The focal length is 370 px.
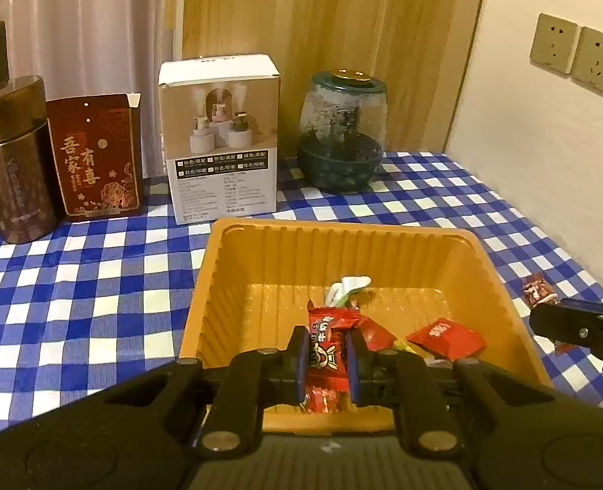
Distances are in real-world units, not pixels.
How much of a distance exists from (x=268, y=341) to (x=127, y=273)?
0.582ft

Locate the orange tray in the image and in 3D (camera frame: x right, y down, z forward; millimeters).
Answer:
(439, 248), at (145, 4, 372)

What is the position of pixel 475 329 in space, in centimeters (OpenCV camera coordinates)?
(16.6, 8.2, 32.2)

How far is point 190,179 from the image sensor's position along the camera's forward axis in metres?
0.421

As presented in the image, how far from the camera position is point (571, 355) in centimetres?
31.7

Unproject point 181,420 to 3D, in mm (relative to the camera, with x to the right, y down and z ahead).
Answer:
(-27, 39, 73)

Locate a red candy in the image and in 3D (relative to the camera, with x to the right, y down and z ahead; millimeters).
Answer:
(326, 345), at (10, 41, 149)

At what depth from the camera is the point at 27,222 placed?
0.377 m

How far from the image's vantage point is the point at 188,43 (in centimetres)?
43.4

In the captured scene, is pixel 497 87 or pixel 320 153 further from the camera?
pixel 497 87

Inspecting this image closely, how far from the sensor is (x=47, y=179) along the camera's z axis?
1.266 ft

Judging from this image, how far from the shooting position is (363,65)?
1.780 feet

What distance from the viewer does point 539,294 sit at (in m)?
0.181

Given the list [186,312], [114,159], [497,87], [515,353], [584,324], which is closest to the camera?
[584,324]

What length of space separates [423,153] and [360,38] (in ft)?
0.897

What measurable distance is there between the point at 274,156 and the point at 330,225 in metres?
0.127

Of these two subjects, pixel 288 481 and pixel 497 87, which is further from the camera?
pixel 497 87

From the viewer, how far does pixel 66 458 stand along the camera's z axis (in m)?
0.048

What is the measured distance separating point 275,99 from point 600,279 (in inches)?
20.36
